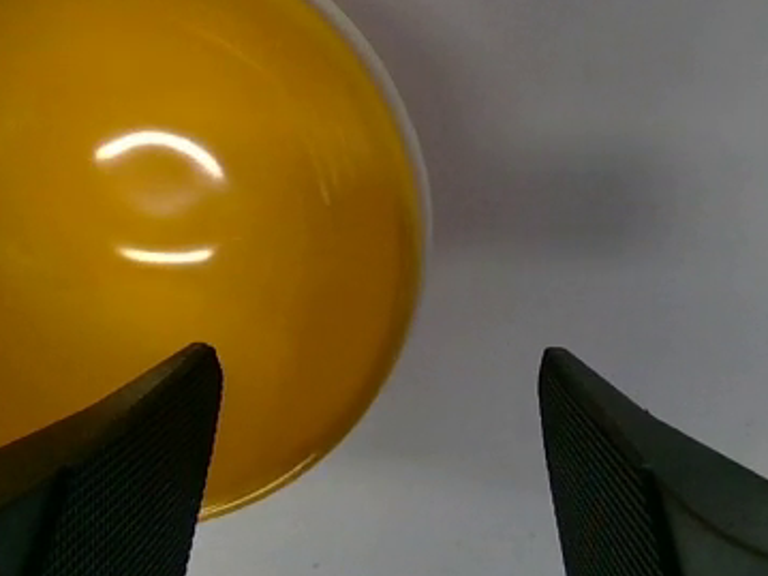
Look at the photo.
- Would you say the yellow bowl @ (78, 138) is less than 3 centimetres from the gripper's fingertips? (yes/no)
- no
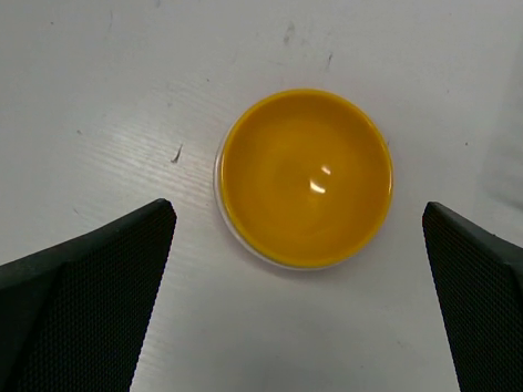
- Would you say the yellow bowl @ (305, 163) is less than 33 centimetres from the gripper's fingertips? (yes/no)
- yes
